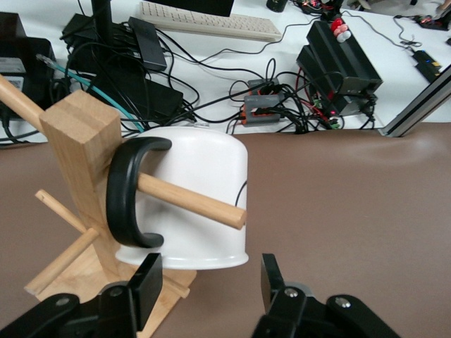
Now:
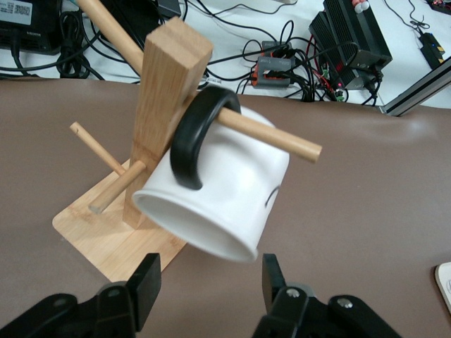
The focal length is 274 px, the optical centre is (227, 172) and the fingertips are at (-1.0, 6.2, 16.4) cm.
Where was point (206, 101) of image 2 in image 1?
[119, 171]
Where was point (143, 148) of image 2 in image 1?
[88, 216]
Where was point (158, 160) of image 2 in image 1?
[105, 227]
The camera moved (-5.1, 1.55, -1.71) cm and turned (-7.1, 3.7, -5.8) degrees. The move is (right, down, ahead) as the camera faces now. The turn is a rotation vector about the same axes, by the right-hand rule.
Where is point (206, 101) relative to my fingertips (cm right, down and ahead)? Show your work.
Match in image 1: (119, 171)
Lens distortion: small
Without the rotation = (119, 171) rotated by (7.1, -3.7, 5.8) degrees = (99, 124)
Disparity in x = 99 - 206 = -107 px
Pixels from centre = 99 - 227 = -128 px
Depth = (focal length × move right - pixels from centre × move ahead) / disparity = (274 × (-5.1) - (-128) × (-1.71)) / (-107) = (-1397.4 - 218.88) / (-107) = -1616.28 / (-107) = 15.1 cm
Right of the camera = (x - centre x) × depth / focal length = (206 - 227) × 15.1 / 274 = -1.2 cm
Down from the camera = (y - centre y) × depth / focal length = (101 - 172) × 15.1 / 274 = -3.9 cm
From the fingertips = (right, down, depth) - fingertips = (-1.2, -3.9, 15.1) - (-1.0, 6.2, 16.4) = (-0.2, -10.1, -1.3) cm
Would the fingertips close on that exact spot? no
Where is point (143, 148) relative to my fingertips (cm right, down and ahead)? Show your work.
Match in image 1: (88, 216)
Lens distortion: small
Without the rotation = (88, 216) rotated by (7.1, -3.7, 5.8) degrees = (64, 167)
Disparity in x = 64 - 143 = -79 px
Pixels from centre = 64 - 227 = -163 px
Depth = (focal length × move right - pixels from centre × move ahead) / disparity = (274 × (-5.1) - (-163) × (-1.71)) / (-79) = (-1397.4 - 278.73) / (-79) = -1676.13 / (-79) = 21.2 cm
Right of the camera = (x - centre x) × depth / focal length = (143 - 227) × 21.2 / 274 = -6.5 cm
Down from the camera = (y - centre y) × depth / focal length = (148 - 172) × 21.2 / 274 = -1.9 cm
From the fingertips = (right, down, depth) - fingertips = (-6.5, -1.9, 21.2) - (-1.0, 6.2, 16.4) = (-5.5, -8.1, 4.8) cm
Would the fingertips close on that exact spot? no
